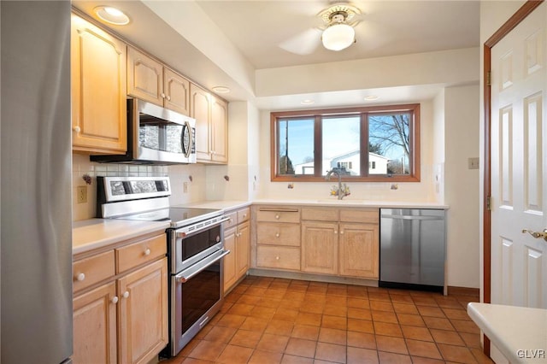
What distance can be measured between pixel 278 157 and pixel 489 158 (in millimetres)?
2465

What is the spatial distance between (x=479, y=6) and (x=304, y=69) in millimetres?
1517

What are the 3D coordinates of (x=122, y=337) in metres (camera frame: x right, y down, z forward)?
(-0.76, 0.78, 1.40)

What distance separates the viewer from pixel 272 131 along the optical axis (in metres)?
3.78

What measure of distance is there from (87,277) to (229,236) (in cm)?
152

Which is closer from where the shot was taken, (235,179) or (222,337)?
(222,337)

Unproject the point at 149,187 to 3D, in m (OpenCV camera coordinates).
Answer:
(-1.04, 0.05, 2.32)

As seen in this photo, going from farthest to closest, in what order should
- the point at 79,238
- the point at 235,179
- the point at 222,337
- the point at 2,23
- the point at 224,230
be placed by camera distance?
the point at 235,179 > the point at 224,230 > the point at 222,337 > the point at 79,238 > the point at 2,23

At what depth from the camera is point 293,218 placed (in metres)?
3.11

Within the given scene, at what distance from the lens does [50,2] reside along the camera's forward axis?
72 cm

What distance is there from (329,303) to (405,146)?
2107mm

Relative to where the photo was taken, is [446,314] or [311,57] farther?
[311,57]

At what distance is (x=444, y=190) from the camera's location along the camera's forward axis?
281 centimetres

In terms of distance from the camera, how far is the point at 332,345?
1910mm

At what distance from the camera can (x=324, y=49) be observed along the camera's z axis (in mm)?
2637

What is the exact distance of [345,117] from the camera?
3.62 meters

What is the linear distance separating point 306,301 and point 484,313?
7.06ft

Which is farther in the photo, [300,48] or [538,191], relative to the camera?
[300,48]

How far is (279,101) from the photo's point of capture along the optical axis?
3297mm

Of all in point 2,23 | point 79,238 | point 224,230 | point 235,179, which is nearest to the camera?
point 2,23

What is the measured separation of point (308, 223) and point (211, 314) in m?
1.36

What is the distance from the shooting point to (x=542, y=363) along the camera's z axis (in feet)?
1.55

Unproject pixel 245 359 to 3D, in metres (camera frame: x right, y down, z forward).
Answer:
(-0.18, 1.13, 1.77)
